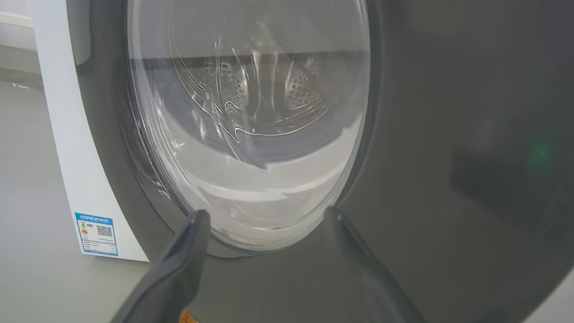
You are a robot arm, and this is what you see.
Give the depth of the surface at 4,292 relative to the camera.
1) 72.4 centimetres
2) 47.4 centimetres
2)
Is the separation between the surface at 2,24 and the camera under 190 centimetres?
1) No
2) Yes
2)
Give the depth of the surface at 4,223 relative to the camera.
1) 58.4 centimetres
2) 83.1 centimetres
1)
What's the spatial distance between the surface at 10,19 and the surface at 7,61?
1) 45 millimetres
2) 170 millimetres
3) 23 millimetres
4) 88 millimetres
2)
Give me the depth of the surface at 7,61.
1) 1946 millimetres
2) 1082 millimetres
2)
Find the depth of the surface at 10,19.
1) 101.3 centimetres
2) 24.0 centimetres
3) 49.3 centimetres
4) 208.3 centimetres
1)
